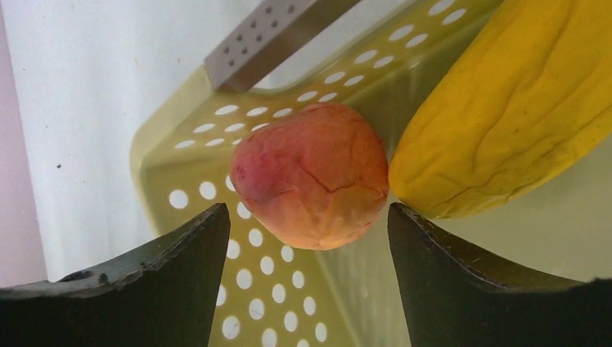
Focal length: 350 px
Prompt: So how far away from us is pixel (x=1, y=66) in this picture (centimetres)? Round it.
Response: About 42 centimeters.

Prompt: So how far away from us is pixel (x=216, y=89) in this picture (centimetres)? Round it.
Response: About 11 centimeters.

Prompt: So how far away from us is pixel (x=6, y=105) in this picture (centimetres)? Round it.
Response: About 43 centimeters.

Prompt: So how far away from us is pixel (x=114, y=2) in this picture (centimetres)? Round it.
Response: About 27 centimeters.

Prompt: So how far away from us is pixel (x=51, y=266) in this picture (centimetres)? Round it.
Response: About 45 centimeters.

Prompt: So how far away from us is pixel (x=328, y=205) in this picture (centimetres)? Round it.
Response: About 13 centimeters.

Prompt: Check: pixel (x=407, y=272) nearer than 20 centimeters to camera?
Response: yes

